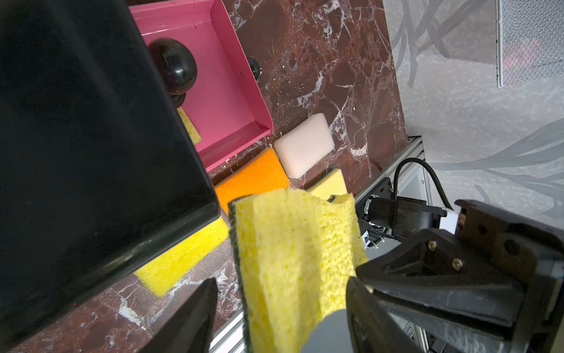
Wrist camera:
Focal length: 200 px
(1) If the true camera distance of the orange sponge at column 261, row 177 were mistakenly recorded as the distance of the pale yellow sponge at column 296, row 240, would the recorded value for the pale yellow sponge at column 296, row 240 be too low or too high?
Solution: too high
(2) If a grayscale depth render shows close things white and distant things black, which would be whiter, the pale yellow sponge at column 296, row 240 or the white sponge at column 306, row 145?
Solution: the pale yellow sponge
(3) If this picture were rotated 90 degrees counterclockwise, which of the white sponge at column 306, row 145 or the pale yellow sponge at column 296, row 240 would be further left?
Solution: the white sponge
